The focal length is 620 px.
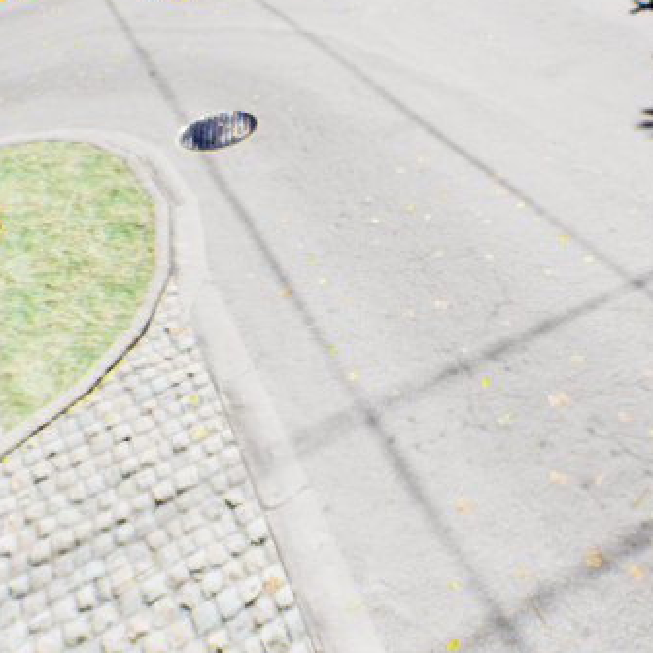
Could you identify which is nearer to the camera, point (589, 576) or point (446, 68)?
point (589, 576)

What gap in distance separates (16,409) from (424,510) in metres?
3.64

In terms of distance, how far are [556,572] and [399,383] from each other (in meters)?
1.88

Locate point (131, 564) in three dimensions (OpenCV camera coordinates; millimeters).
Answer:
(-1271, 1594, 4520)

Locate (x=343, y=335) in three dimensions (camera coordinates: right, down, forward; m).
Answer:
(0.18, 0.07, 5.63)

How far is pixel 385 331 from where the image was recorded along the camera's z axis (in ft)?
18.2

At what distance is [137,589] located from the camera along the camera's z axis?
438 centimetres

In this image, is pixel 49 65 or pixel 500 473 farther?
pixel 49 65

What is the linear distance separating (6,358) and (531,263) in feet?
16.4

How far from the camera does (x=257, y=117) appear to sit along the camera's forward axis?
915 centimetres

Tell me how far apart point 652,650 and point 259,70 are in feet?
31.9

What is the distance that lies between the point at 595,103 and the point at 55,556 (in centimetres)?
756

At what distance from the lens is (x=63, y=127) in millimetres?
10142

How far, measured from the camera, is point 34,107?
1094cm

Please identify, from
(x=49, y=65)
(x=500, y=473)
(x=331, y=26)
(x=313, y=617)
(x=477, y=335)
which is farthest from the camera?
(x=49, y=65)

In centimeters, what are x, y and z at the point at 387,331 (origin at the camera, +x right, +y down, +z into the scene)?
(58, 4, 553)

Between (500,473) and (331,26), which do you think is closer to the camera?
(500,473)

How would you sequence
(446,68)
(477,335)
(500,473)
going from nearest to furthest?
(500,473)
(477,335)
(446,68)

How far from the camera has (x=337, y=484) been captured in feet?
15.0

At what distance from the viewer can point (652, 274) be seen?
5.28 meters

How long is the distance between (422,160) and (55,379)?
457cm

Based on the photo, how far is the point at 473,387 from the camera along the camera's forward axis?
4882 millimetres

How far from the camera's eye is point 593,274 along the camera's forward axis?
17.9 feet
